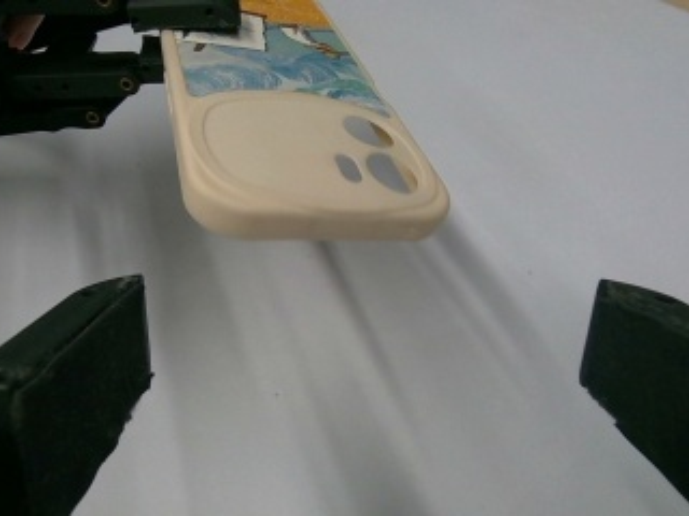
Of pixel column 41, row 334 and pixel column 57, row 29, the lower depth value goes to pixel column 41, row 334.
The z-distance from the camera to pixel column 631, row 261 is 220 millimetres.
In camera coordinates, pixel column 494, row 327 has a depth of 205 millimetres.
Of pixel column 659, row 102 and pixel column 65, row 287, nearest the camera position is pixel column 65, row 287.
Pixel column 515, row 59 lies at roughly 336 millimetres from the camera.
